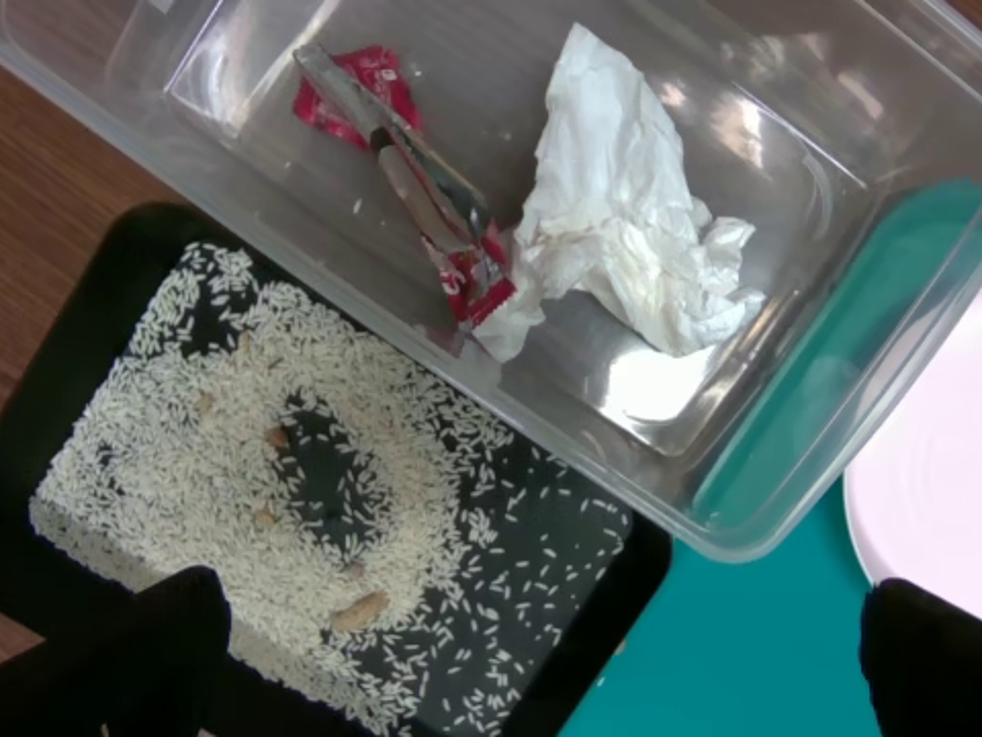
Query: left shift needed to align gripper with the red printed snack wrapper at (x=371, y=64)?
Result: yes
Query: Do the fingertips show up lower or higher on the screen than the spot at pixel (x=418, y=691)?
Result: higher
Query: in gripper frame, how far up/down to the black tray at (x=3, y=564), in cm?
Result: 13.7 cm down
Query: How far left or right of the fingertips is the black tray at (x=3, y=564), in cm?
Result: 24.6 cm to the left
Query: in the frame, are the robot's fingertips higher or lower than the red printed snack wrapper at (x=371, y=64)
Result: lower
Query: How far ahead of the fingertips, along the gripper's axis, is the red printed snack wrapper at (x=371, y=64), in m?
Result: 0.240 m
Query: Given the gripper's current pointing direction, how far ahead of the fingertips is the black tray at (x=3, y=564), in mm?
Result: 157 mm
